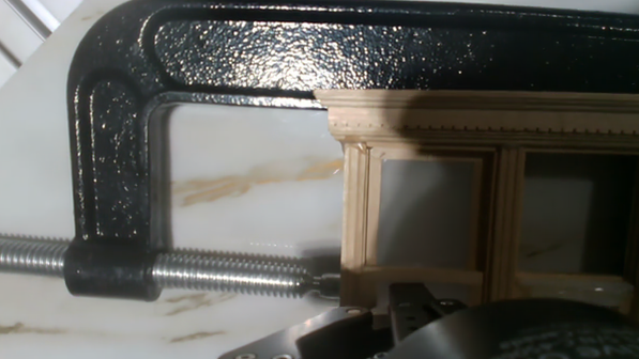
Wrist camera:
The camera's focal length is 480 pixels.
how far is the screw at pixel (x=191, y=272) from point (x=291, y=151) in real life 7.3cm
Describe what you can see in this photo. A large black C-shaped clamp with a silver threaded rod lies on a pale, marble-patterned surface. Beside it is a light wooden framed piece with panel-like openings and a decorative moulding along its top. Dark mechanical parts, probably belonging to the gripper, show at the bottom edge.
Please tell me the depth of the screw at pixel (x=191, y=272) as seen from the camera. 22.4cm
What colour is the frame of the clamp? The clamp's frame is glossy black.
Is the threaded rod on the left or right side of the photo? On the left side.
